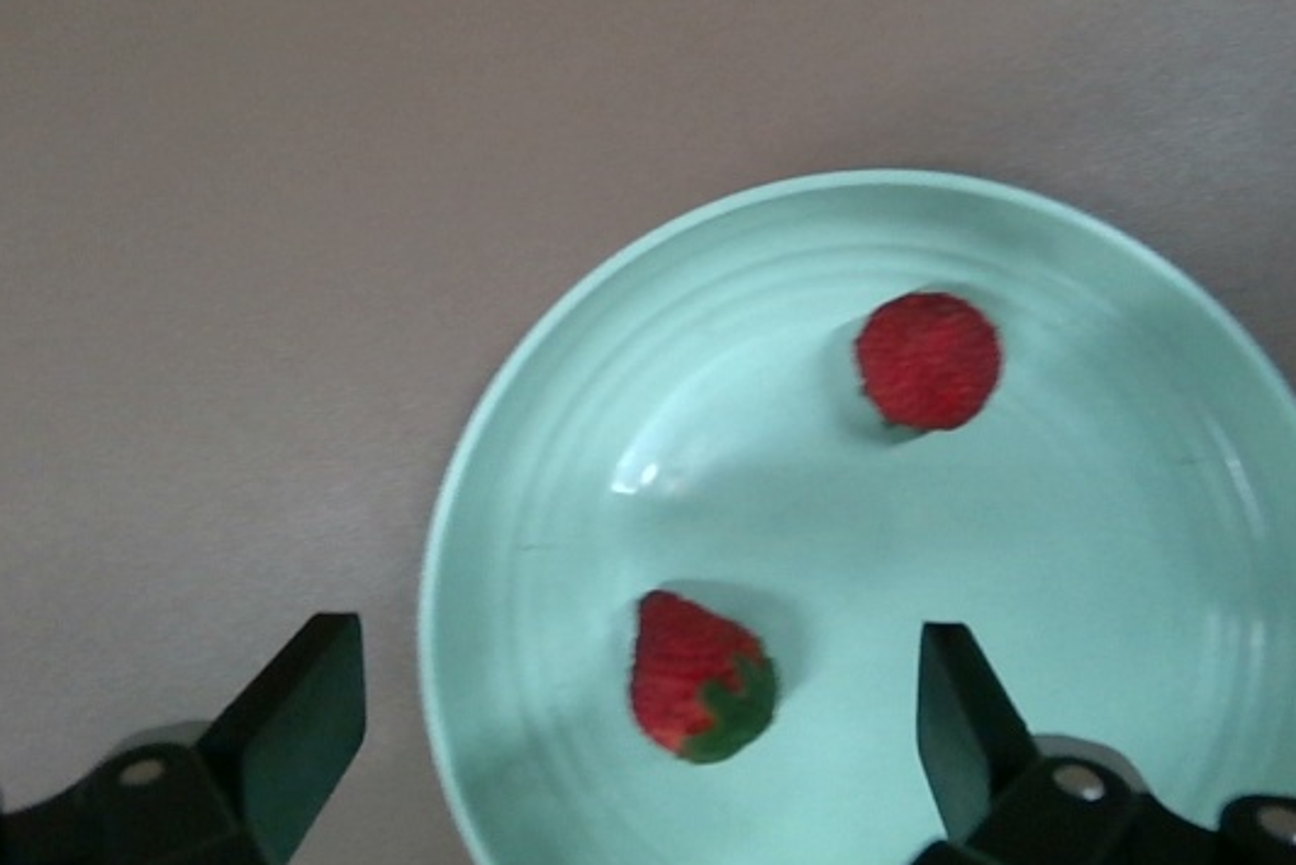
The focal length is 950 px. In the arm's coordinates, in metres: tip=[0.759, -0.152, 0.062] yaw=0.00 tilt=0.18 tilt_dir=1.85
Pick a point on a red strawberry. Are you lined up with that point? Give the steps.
Red strawberry: pixel (702, 678)
Going straight down, the gripper lands at: (666, 615)
Error right in the image: about 0.008 m
Error up in the image: about -0.010 m
Image right, in the arm's axes = (cos(yaw), sin(yaw)) = (cos(0.00), sin(0.00)) = (1.000, 0.000)
Image up, in the arm's axes = (-sin(yaw), cos(yaw)) = (0.000, 1.000)
Move = error right * image right + error up * image up = 0.008 * (1.000, 0.000) + (-0.010) * (0.000, 1.000) = (0.008, -0.010) m
Target = tip + move = (0.759, -0.152) + (0.008, -0.010) = (0.767, -0.162) m
Length of the move = sqrt(0.008^2 + (-0.010)^2) = 0.013 m
Lined up (within 0.02 m)? 0.013 < 0.02, so yes
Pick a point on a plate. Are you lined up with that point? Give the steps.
Plate: pixel (1136, 532)
Going straight down, the gripper lands at: (666, 615)
Error right in the image: about 0.107 m
Error up in the image: about 0.015 m
Image right, in the arm's axes = (cos(yaw), sin(yaw)) = (cos(0.00), sin(0.00)) = (1.000, 0.000)
Image up, in the arm's axes = (-sin(yaw), cos(yaw)) = (0.000, 1.000)
Move = error right * image right + error up * image up = 0.107 * (1.000, 0.000) + 0.015 * (0.000, 1.000) = (0.107, 0.015) m
Target = tip + move = (0.759, -0.152) + (0.107, 0.015) = (0.866, -0.137) m
Length of the move = sqrt(0.107^2 + 0.015^2) = 0.108 m
Lined up (within 0.02 m)? 0.108 >= 0.02, so no
